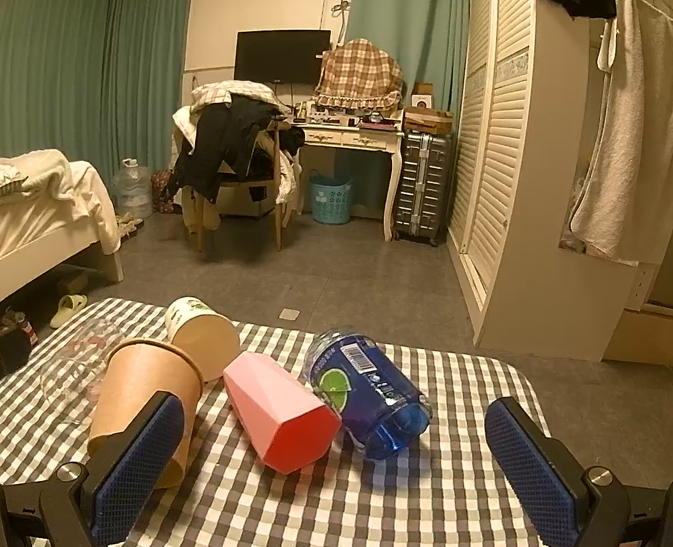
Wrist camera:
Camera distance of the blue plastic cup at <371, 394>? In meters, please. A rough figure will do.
~0.25m
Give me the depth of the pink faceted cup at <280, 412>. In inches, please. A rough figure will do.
~9in
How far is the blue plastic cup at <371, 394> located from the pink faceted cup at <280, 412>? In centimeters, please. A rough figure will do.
~7cm
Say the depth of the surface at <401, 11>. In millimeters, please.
~2028mm
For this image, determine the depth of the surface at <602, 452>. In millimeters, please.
~781mm
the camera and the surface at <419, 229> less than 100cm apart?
nope
